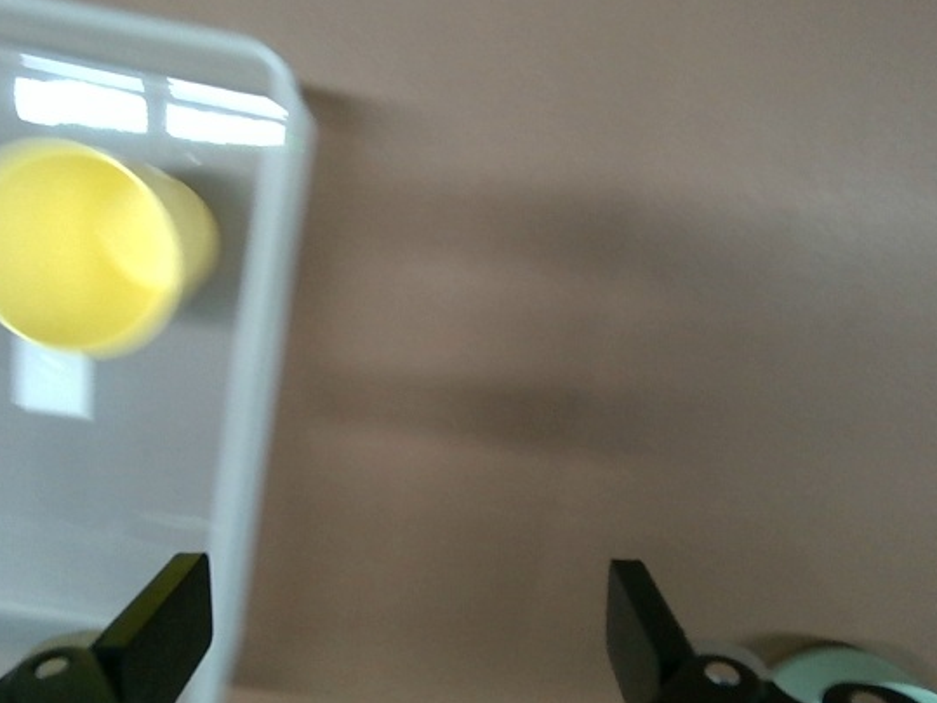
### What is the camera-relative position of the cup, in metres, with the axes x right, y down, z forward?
[-0.166, -0.043, 0.294]

